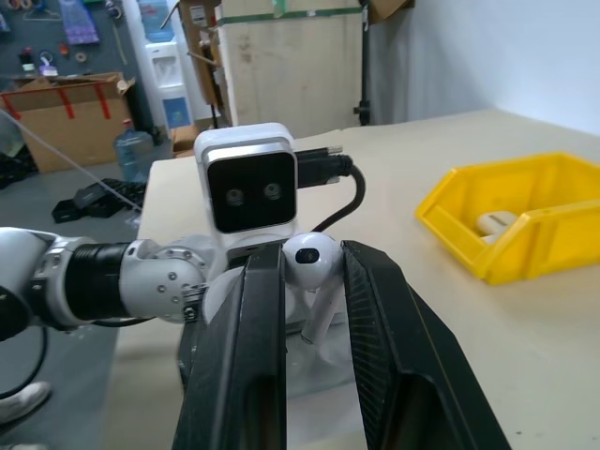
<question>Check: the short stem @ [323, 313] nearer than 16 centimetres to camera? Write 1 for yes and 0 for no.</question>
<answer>1</answer>
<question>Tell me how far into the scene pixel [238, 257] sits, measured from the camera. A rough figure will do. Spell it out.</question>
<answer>Eighteen centimetres</answer>
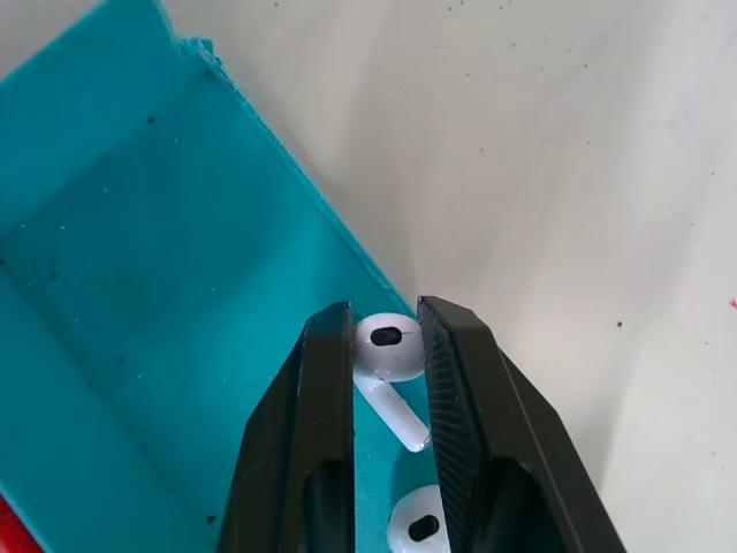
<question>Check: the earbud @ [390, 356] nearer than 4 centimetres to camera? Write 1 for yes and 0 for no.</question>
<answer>0</answer>
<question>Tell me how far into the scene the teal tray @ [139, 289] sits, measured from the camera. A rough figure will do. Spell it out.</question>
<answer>Eleven centimetres</answer>
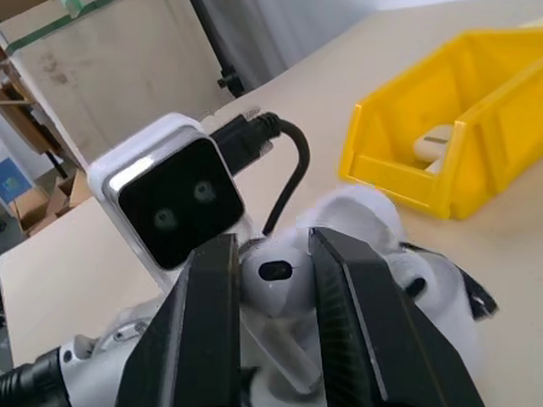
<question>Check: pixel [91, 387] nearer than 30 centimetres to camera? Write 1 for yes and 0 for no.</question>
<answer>1</answer>
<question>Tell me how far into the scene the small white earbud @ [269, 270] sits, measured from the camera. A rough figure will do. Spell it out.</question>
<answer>Ten centimetres</answer>
